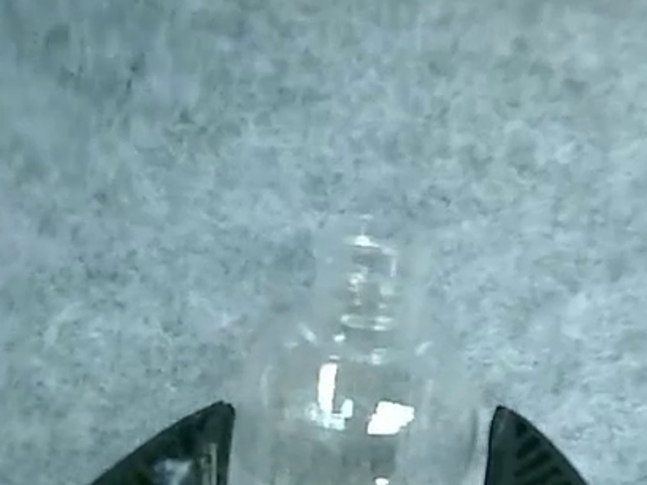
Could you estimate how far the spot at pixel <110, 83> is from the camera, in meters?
0.123 m

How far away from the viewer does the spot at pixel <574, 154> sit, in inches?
5.0 in

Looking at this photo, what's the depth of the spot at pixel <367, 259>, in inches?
5.2 in

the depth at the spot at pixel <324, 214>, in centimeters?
13.0 cm

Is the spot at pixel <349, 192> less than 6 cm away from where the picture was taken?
No

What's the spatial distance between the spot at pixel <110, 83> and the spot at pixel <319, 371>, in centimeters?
6.3 cm

